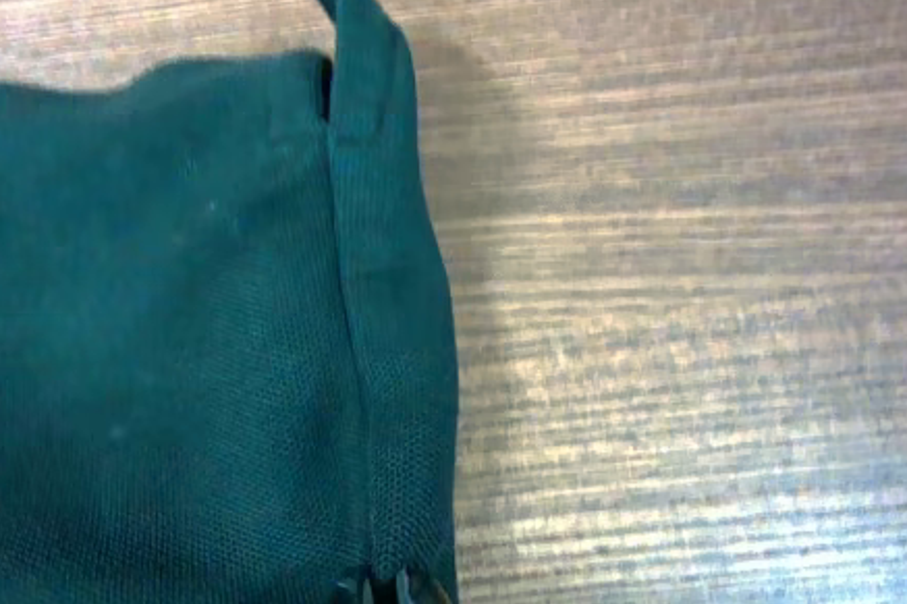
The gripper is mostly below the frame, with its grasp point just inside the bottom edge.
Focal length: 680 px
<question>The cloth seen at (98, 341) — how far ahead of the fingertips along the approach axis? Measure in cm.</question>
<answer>4.3 cm.</answer>
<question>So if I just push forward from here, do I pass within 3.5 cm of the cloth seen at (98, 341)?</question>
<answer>no</answer>
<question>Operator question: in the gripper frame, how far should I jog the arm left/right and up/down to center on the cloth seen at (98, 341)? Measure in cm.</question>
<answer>5.6 cm to the left / 2.1 cm up.</answer>
